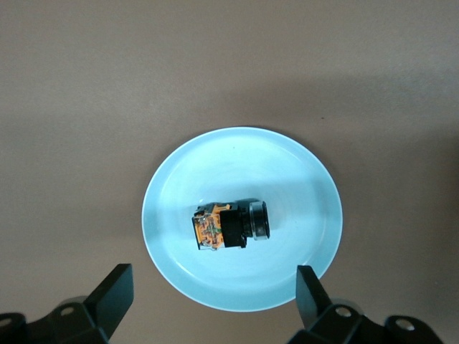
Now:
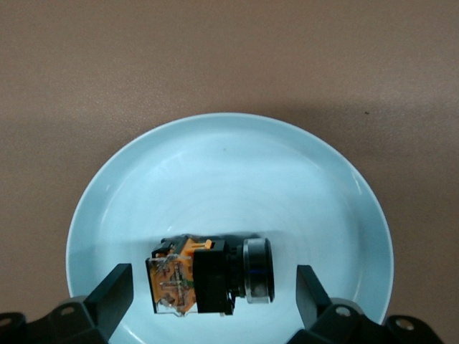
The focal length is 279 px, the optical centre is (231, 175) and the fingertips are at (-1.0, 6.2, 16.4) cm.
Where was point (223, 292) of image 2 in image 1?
[239, 234]
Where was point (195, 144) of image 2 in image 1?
[215, 146]
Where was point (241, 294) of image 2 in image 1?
[250, 234]
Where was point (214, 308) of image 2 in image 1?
[234, 244]
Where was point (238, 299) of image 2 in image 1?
[248, 238]
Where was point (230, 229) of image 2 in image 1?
[240, 197]
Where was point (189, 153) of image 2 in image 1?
[211, 151]
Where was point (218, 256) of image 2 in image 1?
[235, 213]
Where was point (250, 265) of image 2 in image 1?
[254, 217]
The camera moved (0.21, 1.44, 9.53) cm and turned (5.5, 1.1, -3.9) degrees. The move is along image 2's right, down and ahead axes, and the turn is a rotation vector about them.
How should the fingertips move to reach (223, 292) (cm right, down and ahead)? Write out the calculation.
Match in image 1: (239, 234)
Lens distortion: small
With the camera's turn undone = (239, 234) rotated by (-5.5, -1.1, 3.9) degrees = (229, 263)
Parallax in y = 263 - 292 = -29 px
Pixels from centre = 263 - 175 = 88 px
Depth = (focal length * move down - pixels from centre * move ahead) / parallax = (279 * 1.44 - 88 * 9.53) / (-29) = (401.76 - 838.64) / (-29) = -436.88 / (-29) = 15.1 cm
Right of the camera = (x - centre x) * depth / focal length = (223 - 231) * 15.1 / 279 = -0.4 cm
Down from the camera = (y - centre y) * depth / focal length = (292 - 175) * 15.1 / 279 = 6.3 cm
Offset = (right, down, depth) - fingertips = (-0.4, 6.3, 15.1) - (-1.0, 6.2, 16.4) = (0.6, 0.1, -1.3) cm
Between the fingers? yes
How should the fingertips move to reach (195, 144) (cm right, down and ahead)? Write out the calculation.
Match in image 1: (215, 146)
Lens distortion: small
With the camera's turn undone = (215, 146) rotated by (-5.5, -1.1, 3.9) degrees = (211, 172)
Parallax in y = 172 - 144 = 28 px
Pixels from centre = 172 - 175 = -3 px
Depth = (focal length * move down - pixels from centre * move ahead) / parallax = (279 * 1.44 - (-3) * 9.53) / 28 = (401.76 - (-28.59)) / 28 = 430.35 / 28 = 15.4 cm
Right of the camera = (x - centre x) * depth / focal length = (195 - 231) * 15.4 / 279 = -2.0 cm
Down from the camera = (y - centre y) * depth / focal length = (144 - 175) * 15.4 / 279 = -1.7 cm
Offset = (right, down, depth) - fingertips = (-2.0, -1.7, 15.4) - (-1.0, 6.2, 16.4) = (-1.0, -7.9, -1.0) cm
Between the fingers? no
